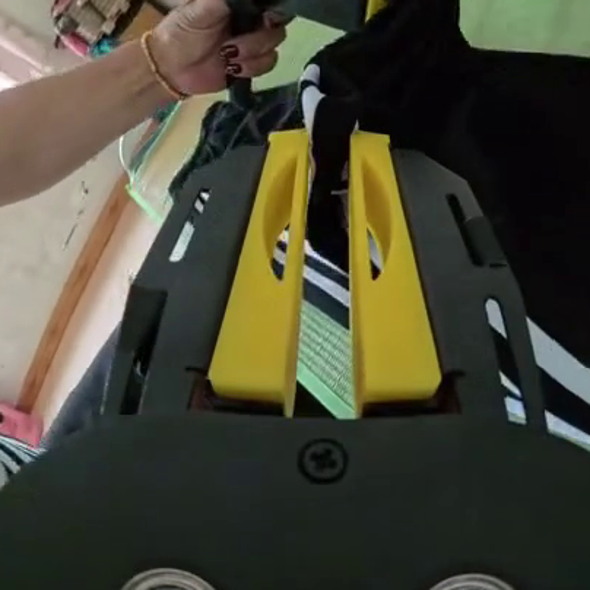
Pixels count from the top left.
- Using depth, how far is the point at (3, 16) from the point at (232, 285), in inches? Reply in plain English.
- The estimated distance from the point at (232, 285) to the point at (3, 16) is 110.7 inches.
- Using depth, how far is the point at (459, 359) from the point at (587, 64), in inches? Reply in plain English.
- The estimated distance from the point at (587, 64) to the point at (459, 359) is 9.9 inches.
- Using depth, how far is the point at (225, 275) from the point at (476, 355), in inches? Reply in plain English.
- The estimated distance from the point at (476, 355) to the point at (225, 275) is 1.9 inches.
